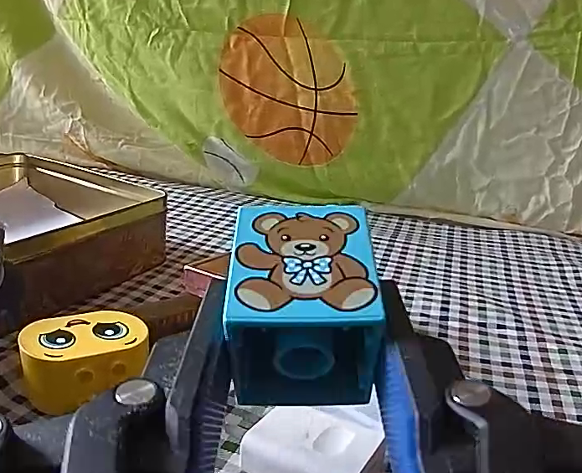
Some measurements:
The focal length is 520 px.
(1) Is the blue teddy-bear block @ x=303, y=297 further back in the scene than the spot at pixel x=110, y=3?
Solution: no
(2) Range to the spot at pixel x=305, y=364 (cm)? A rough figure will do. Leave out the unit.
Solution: 10
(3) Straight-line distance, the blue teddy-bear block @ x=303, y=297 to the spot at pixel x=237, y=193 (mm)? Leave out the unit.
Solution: 503
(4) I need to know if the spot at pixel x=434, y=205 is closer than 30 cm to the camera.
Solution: no
